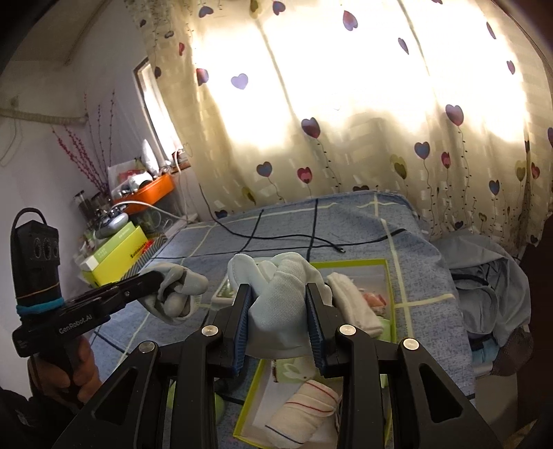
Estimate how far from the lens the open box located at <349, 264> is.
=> 0.324 meters
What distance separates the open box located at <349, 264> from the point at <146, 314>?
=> 0.440 meters
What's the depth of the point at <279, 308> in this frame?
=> 0.098 meters
